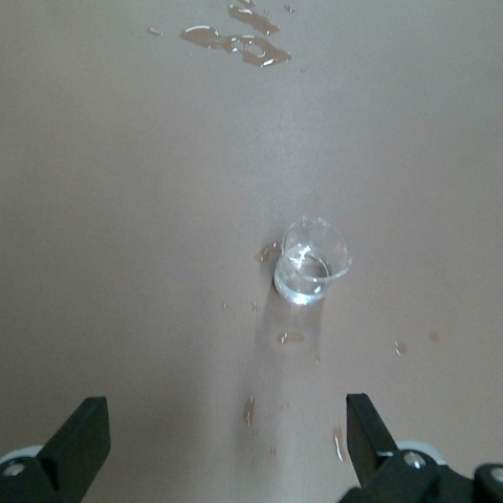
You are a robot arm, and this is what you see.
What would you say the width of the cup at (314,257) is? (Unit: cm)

Roughly 5.5 cm.

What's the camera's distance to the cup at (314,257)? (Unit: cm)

Depth: 34.0 cm.

